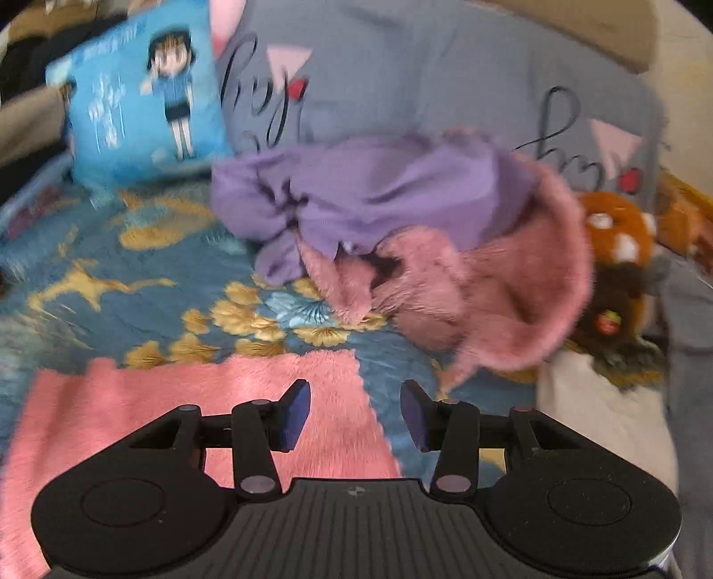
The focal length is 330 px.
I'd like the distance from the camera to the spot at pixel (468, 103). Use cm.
43.2

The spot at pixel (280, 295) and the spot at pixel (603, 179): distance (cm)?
53.4

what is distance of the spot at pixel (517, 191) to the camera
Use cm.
28.4

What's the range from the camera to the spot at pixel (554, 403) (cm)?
24.5

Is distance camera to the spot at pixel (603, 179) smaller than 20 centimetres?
no

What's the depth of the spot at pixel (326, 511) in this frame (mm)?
49

